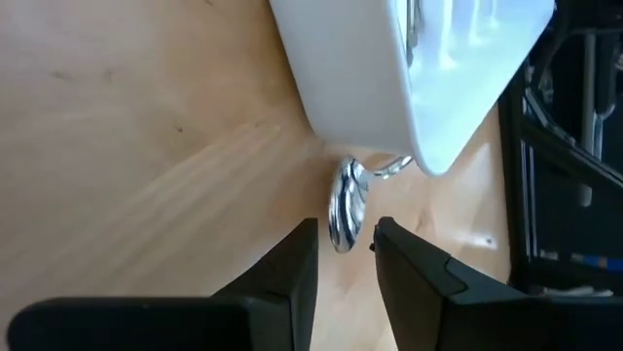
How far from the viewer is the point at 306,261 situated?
81 millimetres

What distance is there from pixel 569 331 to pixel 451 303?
0.074 ft

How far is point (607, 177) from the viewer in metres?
0.342

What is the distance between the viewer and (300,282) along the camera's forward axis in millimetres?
71

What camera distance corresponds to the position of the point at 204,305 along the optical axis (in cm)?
3.4

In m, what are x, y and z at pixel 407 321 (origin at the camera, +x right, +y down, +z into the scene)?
(0.023, 0.035, 0.077)

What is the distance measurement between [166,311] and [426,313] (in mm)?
54

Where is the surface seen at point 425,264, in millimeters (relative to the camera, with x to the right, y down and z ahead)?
(25, 19, 71)

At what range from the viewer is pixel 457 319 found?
56 millimetres

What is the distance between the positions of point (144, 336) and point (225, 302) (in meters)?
0.011

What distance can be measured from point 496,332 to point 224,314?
3.9 centimetres

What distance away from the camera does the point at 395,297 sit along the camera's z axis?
3.29 inches

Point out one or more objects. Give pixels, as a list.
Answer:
- shiny spoon (347, 207)

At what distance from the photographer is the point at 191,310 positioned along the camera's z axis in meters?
0.034

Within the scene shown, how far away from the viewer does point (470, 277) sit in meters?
0.065
